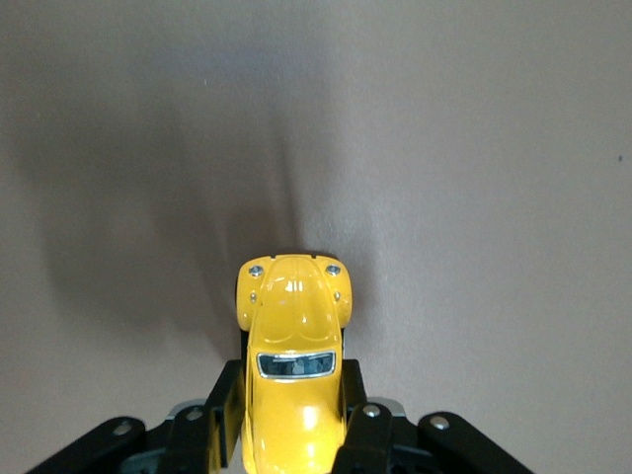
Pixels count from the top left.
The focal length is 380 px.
depth reading for the spot at (512, 183)	0.168 meters
depth diff the spot at (504, 338) - the little car seen at (293, 361)	0.041 meters
the spot at (242, 407) distance from the spot at (139, 123)	0.119 meters
camera range to the spot at (398, 173)	0.163 meters
the spot at (27, 189) distance from viewpoint	0.149 meters
